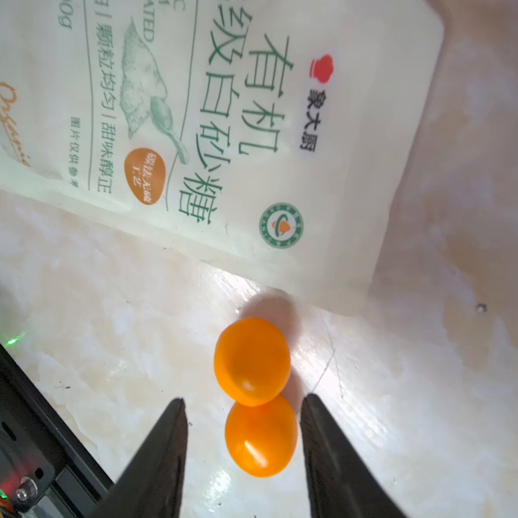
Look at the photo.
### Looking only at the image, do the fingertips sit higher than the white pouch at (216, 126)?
No.

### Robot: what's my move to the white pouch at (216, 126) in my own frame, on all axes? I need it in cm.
1.0 centimetres to the left / 7.4 centimetres up / 7.2 centimetres forward.

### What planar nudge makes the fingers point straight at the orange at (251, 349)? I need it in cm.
0.4 centimetres to the right / 0.1 centimetres up.

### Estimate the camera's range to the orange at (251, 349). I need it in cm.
Approx. 11.5 centimetres.

